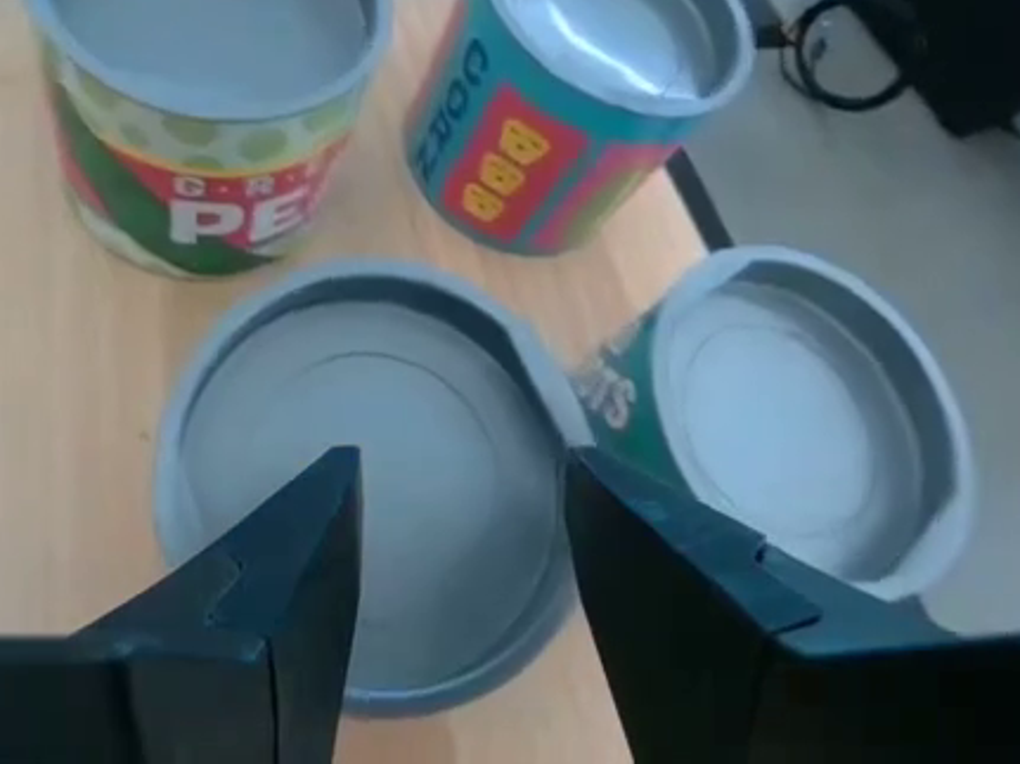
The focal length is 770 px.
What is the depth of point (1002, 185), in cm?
196.8
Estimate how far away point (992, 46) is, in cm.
183.8
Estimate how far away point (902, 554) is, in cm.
12.8
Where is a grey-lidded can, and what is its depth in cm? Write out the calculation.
Location: (767, 393)
Endpoints: (642, 317), (973, 497)
Span in the image = sqrt((973 - 642)^2 + (497 - 317)^2) = 377 px
Physical span ≈ 6.6 cm
Distance = focal length * physical span / span in the image = 770 * 6.6 / 377 = 13.5 cm
